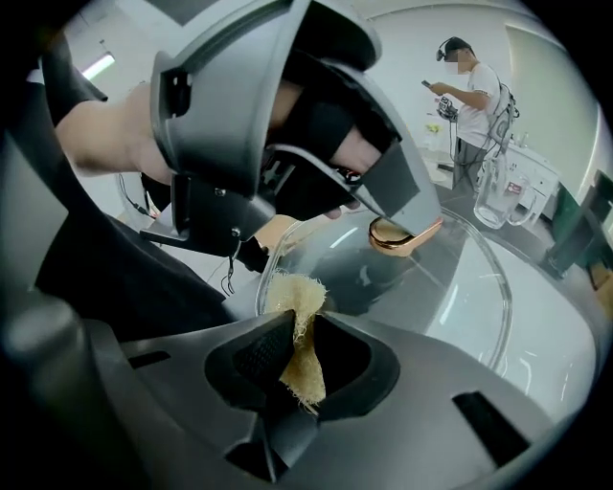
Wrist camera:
**For the log: distance between pixel 420,297 and pixel 414,124, in centimetres?**
It's about 301.9 cm.

**What distance is pixel 220,268 from the camera at, in centimetres?**
Approximately 134.3 cm.

**i need the depth for pixel 414,124
Answer in centimetres.**
Looks like 165.8 cm.

**Camera-to-pixel 286,329 range, in centimetres?**
It's about 6.8 cm away.

**Which one is closer to the lens, pixel 312,344 or pixel 414,319, in this image?**
pixel 312,344

